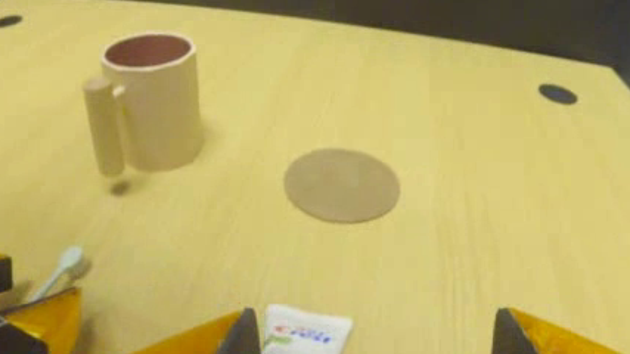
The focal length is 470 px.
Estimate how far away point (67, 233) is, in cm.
26.0
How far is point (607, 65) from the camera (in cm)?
67.3
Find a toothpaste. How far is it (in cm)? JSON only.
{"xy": [306, 337], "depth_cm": 22.0}
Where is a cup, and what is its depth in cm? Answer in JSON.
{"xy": [142, 93], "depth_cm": 29.8}
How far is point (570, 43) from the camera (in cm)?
66.3
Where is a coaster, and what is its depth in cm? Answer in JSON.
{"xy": [340, 182], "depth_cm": 35.8}
